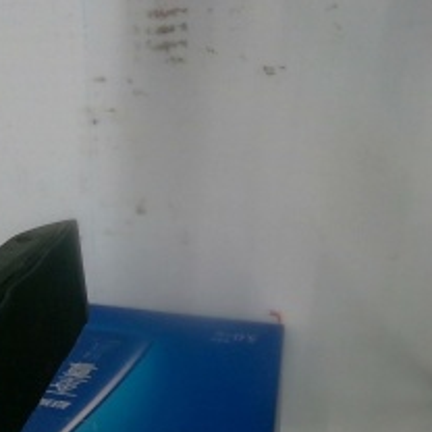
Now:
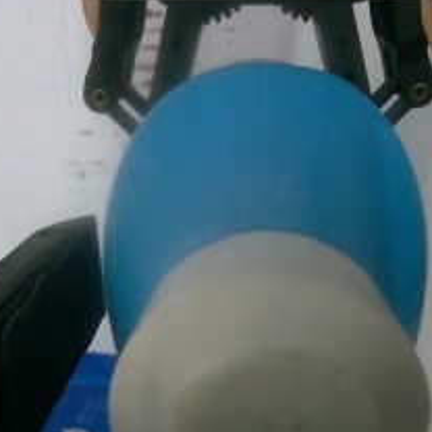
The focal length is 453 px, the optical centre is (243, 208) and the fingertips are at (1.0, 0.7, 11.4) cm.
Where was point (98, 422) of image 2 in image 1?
[105, 359]
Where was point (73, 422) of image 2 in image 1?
[81, 358]
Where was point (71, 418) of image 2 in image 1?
[79, 354]
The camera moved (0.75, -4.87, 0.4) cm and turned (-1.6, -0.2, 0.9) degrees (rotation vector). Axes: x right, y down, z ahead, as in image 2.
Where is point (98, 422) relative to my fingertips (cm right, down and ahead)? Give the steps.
Match in image 1: (105, 359)
Lens distortion: small
Without the rotation = (105, 359) rotated by (1.6, 0.2, -0.9) degrees = (110, 347)
Parallax in y = 347 − 422 = -75 px
Pixels from centre = 347 − 208 = 139 px
Depth = (focal length × move down − pixels from centre × move ahead) / parallax = (453 × (-4.87) − 139 × 0.4) / (-75) = (-2206.11 − 55.6) / (-75) = -2261.71 / (-75) = 30.2 cm
Right of the camera ≈ -9.8 cm
Down from the camera ≈ 14.5 cm
From the fingertips = (right, down, depth) − fingertips = (-9.8, 14.5, 30.2) − (1.0, 0.7, 11.4) = (-10.8, 13.8, 18.8) cm
Between the fingers? no
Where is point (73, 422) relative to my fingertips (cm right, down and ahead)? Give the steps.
Match in image 1: (81, 358)
Lens distortion: small
Without the rotation = (81, 358) rotated by (1.6, 0.2, -0.9) degrees = (86, 346)
Parallax in y = 346 − 422 = -76 px
Pixels from centre = 346 − 208 = 138 px
Depth = (focal length × move down − pixels from centre × move ahead) / parallax = (453 × (-4.87) − 138 × 0.4) / (-76) = (-2206.11 − 55.2) / (-76) = -2261.31 / (-76) = 29.8 cm
Right of the camera ≈ -11.3 cm
Down from the camera ≈ 14.3 cm
From the fingertips = (right, down, depth) − fingertips = (-11.3, 14.3, 29.8) − (1.0, 0.7, 11.4) = (-12.3, 13.6, 18.4) cm
Between the fingers? no
